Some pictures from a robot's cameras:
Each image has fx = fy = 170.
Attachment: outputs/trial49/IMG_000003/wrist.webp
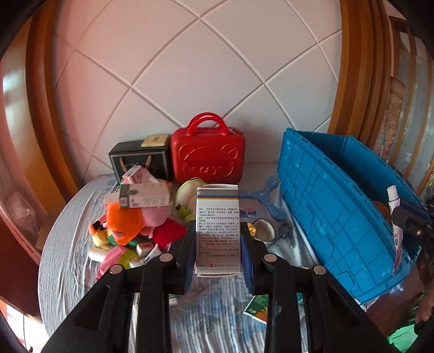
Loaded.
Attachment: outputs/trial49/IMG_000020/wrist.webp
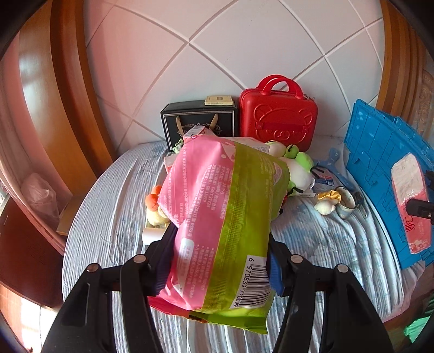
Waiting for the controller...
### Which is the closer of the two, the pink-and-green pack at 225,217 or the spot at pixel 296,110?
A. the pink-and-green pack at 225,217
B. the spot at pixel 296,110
A

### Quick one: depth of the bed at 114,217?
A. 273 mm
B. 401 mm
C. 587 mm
B

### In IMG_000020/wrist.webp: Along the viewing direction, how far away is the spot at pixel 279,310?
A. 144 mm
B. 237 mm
B

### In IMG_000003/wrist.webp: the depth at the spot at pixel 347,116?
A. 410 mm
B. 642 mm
B

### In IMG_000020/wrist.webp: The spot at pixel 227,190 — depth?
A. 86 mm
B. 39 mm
A

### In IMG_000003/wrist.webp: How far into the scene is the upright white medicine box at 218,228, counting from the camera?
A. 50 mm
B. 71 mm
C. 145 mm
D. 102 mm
D

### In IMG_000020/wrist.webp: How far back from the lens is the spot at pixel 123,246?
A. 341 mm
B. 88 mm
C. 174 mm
A

